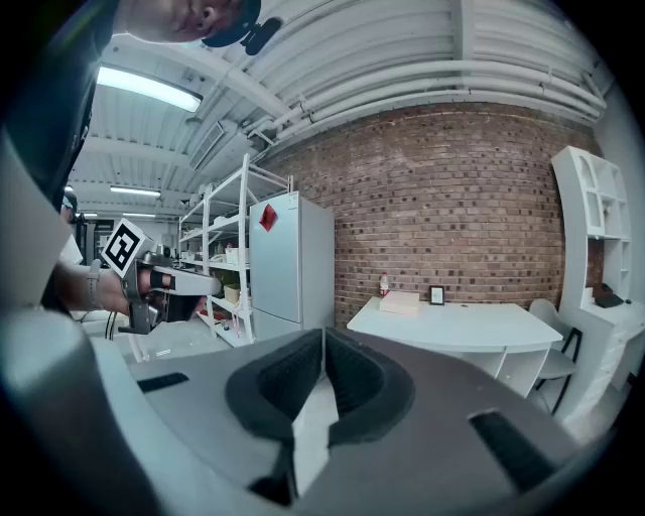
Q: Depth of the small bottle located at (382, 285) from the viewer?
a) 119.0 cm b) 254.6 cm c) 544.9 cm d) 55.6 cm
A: a
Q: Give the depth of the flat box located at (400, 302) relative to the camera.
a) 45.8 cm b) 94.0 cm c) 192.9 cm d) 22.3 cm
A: b
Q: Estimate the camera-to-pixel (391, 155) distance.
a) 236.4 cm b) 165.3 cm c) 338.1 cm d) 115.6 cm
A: d
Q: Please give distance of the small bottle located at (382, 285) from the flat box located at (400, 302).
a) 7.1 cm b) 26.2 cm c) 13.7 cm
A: b
